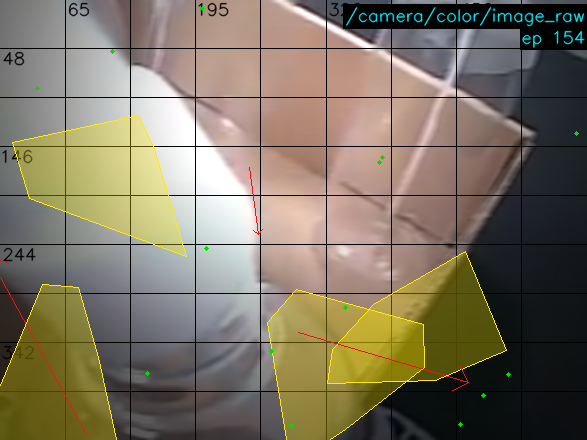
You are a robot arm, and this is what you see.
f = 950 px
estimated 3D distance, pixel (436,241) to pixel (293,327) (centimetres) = 18.6
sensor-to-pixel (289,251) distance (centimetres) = 29.8
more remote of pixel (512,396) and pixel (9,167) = pixel (512,396)
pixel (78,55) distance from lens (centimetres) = 7.5
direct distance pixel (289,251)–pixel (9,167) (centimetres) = 22.7
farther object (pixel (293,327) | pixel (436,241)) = pixel (436,241)
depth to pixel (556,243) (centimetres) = 32.9
